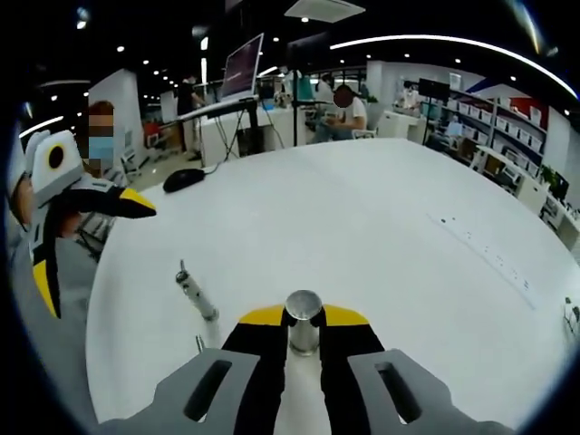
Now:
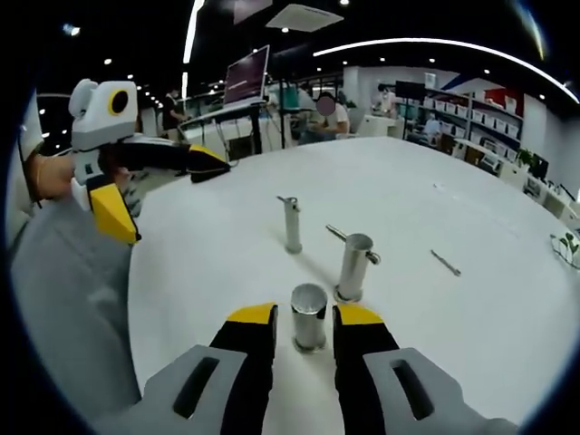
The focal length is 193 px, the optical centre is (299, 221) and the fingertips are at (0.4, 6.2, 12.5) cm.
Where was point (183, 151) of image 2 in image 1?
[115, 197]
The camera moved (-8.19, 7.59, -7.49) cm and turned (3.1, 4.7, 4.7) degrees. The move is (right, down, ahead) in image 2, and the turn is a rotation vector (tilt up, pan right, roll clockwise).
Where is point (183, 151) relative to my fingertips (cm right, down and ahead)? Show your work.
In image 1: (115, 197)
Lens distortion: too large to triangulate
Depth ≈ 16.9 cm
Right of the camera ≈ -12.3 cm
Down from the camera ≈ -7.5 cm
Offset = (right, down, depth) - fingertips = (-12.3, -7.5, 16.9) - (0.4, 6.2, 12.5) = (-12.7, -13.7, 4.4) cm
Between the fingers? no
